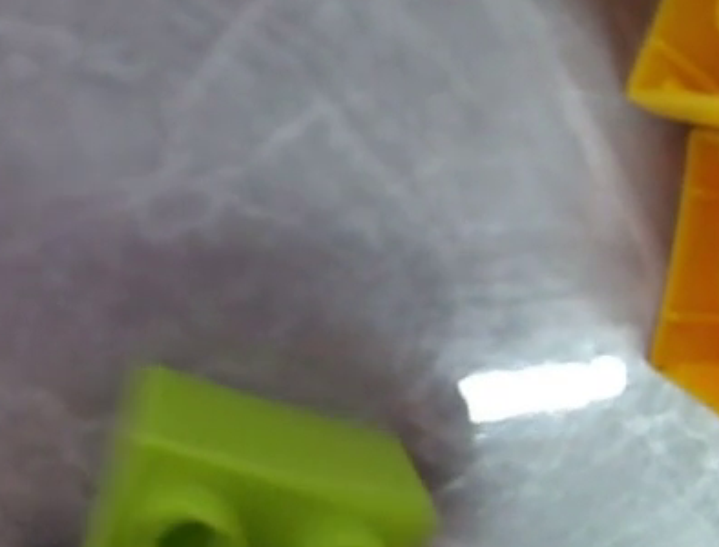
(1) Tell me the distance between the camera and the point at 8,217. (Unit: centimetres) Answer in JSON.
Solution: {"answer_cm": 7.5}
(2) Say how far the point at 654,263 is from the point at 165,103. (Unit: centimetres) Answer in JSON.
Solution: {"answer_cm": 6.3}
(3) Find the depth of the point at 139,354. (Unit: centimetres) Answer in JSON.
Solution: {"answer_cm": 8.2}
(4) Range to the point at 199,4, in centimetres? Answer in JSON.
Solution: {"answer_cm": 7.4}
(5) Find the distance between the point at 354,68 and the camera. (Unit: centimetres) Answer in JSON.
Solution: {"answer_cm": 7.9}
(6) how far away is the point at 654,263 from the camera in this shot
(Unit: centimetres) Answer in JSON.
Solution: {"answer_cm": 9.4}
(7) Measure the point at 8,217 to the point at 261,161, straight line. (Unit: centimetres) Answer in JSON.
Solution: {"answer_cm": 2.8}
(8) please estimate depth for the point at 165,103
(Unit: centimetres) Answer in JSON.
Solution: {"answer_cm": 7.6}
